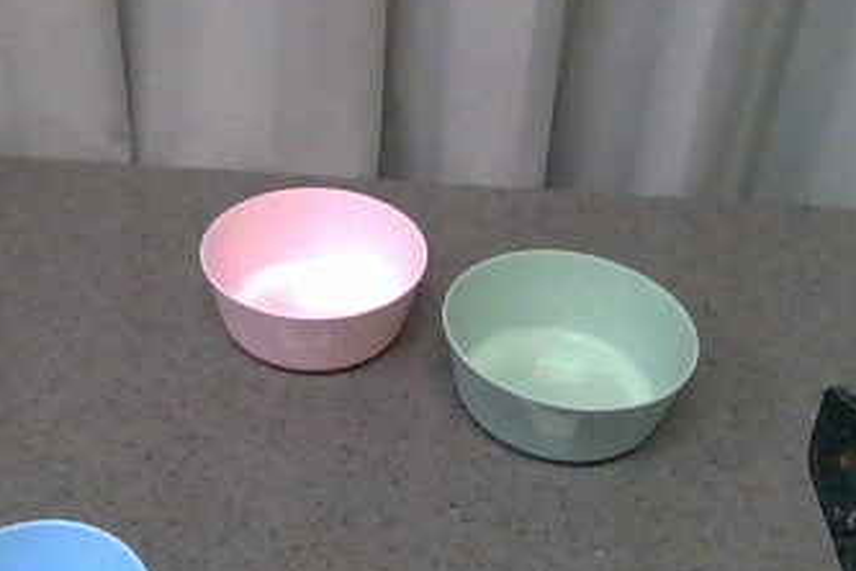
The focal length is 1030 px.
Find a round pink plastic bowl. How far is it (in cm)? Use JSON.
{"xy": [312, 268], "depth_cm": 59.3}
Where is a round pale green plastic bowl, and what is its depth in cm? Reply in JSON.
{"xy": [574, 351], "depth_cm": 52.8}
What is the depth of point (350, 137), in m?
0.687
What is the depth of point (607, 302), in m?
0.524
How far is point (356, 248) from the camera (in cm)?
59.0
